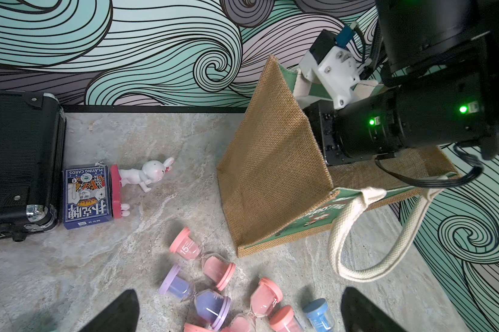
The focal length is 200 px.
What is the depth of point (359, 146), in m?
0.21
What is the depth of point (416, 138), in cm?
17.2
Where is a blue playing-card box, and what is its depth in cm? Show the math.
Position in the image: (87, 209)
Edges: (84, 165), (88, 224)
Span in the image = √((88 - 84)² + (224 - 165)²) = 59 px
True span ≈ 9.3 cm
Distance from the camera = focal length · true span / span in the image = 200 · 9.3 / 59 = 31.5 cm
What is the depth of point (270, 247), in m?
0.40
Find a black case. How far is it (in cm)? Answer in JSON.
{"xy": [8, 126], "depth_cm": 28.3}
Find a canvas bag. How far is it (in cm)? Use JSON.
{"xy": [284, 195], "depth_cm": 24.4}
